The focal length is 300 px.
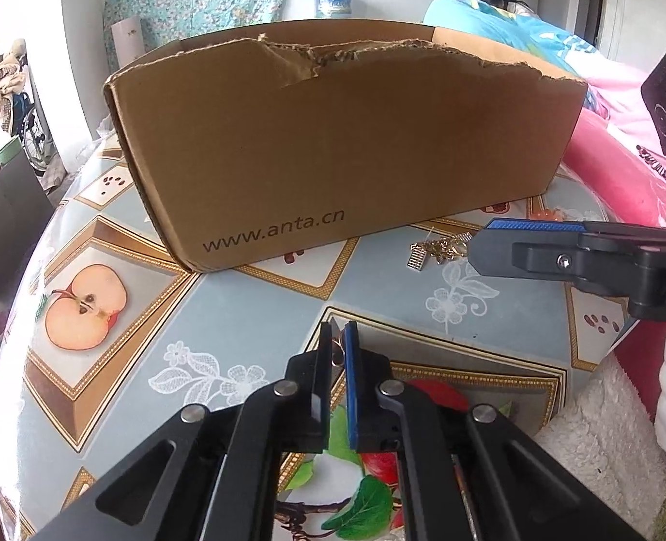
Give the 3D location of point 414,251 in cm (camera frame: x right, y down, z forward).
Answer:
(4.8, -1.1, 17.0)

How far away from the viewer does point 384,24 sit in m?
0.246

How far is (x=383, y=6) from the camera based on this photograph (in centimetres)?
147.0

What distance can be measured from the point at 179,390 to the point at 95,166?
301 millimetres

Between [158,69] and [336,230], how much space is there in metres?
0.123

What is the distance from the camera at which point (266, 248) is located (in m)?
0.159

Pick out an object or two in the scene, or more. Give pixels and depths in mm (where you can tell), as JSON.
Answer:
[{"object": "patterned tablecloth", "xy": [220, 304], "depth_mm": 147}, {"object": "small gold-coloured ring", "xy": [338, 355]}, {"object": "cardboard box", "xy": [337, 154], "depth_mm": 127}]

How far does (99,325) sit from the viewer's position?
131mm

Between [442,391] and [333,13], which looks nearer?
[442,391]

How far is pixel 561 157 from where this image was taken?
18.5 cm

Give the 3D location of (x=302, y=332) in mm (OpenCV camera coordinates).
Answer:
(-14, 29, 138)

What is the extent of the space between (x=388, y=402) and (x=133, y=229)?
20.6 cm

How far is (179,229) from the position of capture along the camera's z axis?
128 millimetres

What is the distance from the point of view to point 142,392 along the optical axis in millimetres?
112

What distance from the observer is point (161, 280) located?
155mm

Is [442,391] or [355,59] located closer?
[355,59]

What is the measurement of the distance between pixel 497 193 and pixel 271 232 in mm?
163
